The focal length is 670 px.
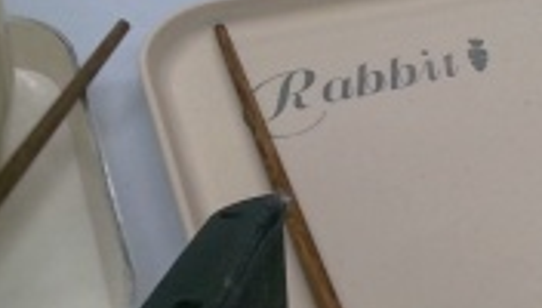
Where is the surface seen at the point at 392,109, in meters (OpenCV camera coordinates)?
(0.044, -0.016, 0.240)

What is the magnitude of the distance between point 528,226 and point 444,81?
7.1 cm

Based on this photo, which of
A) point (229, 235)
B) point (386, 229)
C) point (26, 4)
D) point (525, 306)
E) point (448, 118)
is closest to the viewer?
point (229, 235)

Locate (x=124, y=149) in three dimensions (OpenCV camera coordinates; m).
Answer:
(-0.047, -0.001, 0.234)

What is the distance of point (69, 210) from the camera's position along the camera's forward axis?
214 millimetres

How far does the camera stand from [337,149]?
0.227m

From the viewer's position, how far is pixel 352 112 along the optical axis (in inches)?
9.43

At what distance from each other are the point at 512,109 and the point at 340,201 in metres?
0.079

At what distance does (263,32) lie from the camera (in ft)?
0.891

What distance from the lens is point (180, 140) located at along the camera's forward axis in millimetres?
231

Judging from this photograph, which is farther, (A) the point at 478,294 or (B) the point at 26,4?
(B) the point at 26,4

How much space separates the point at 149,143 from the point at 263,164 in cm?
4.0

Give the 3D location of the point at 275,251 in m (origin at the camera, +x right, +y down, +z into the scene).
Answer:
(0.001, 0.014, 0.096)

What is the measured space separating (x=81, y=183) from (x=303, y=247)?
0.242 feet

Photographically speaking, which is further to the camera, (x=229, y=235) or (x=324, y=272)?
(x=324, y=272)

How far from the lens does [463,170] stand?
21.9 centimetres

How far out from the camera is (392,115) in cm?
23.7

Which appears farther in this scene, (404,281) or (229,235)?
(404,281)

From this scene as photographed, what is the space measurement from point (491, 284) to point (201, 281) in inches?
5.23

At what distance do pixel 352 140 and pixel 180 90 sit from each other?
6.4 cm

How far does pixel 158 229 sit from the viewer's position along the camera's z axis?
8.27 inches

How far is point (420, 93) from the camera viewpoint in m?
0.245

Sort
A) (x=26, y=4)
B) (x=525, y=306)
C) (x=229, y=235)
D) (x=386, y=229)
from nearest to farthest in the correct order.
(x=229, y=235) < (x=525, y=306) < (x=386, y=229) < (x=26, y=4)
